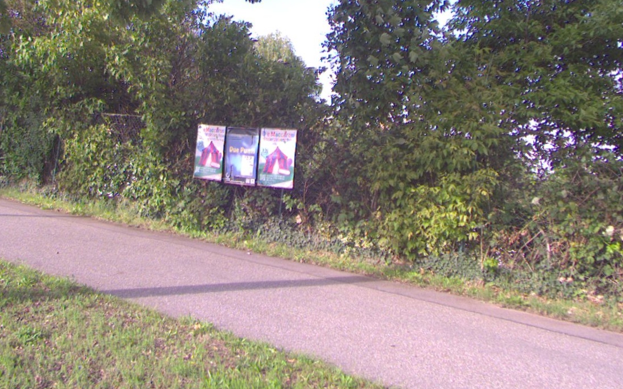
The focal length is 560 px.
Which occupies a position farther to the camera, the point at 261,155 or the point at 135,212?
the point at 135,212

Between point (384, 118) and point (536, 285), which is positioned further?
point (384, 118)

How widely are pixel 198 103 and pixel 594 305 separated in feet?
21.1

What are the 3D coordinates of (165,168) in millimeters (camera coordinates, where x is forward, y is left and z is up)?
(9193, 2470, 417)

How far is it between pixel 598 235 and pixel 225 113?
6036 millimetres

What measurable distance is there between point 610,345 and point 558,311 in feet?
2.57

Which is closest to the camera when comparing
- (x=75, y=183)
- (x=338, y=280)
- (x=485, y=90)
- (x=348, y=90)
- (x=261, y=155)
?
(x=338, y=280)

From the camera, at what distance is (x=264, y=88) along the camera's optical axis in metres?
9.08

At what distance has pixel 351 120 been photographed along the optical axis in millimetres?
8888

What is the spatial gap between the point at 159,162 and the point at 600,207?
6.52 metres

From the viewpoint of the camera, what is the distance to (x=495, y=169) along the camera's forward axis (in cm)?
834

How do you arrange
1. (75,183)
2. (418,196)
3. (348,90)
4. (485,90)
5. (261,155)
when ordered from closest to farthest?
1. (485,90)
2. (418,196)
3. (261,155)
4. (348,90)
5. (75,183)

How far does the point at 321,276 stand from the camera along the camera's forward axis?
6.97 m

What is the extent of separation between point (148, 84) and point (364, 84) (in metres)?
4.03

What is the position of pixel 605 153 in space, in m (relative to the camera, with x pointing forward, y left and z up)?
(8.38, -4.16, 0.56)

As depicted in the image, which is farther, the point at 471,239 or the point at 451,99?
the point at 451,99

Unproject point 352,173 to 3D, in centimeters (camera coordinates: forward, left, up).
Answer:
(802, -56, 29)

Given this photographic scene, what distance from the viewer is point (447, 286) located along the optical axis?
6964 millimetres

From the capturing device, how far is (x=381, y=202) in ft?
26.7

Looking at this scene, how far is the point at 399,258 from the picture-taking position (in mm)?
7739

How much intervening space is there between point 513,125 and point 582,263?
229 centimetres

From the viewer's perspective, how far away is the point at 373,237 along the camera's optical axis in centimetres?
791

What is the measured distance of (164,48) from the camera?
982cm
